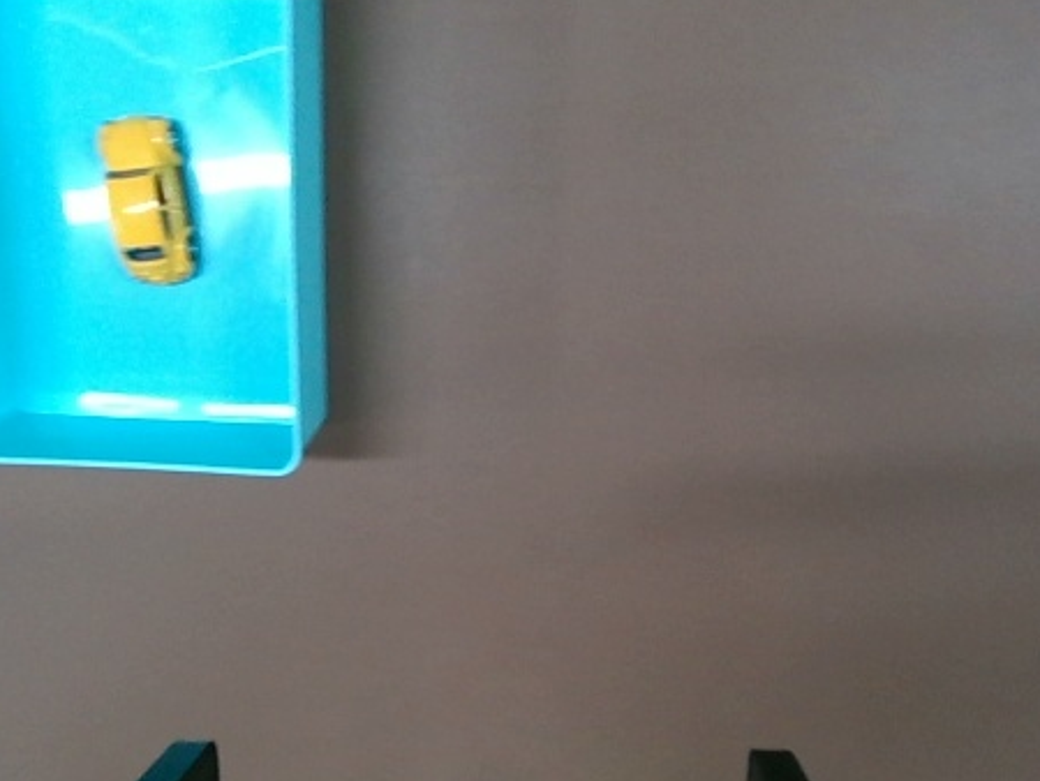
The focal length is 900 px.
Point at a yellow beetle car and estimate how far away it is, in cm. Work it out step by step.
Position in the image: (146, 197)
Edges: (133, 119), (162, 285)
Apparent size = √((162 − 133)² + (285 − 119)²) = 169 px
True size ≈ 10.5 cm
Distance = focal length × true size ÷ apparent size = 900 × 10.5 ÷ 169 = 55.9 cm
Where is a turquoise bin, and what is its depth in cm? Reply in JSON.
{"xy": [308, 199], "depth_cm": 54.7}
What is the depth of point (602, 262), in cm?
60.1
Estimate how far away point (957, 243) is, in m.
0.594
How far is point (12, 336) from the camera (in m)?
0.610
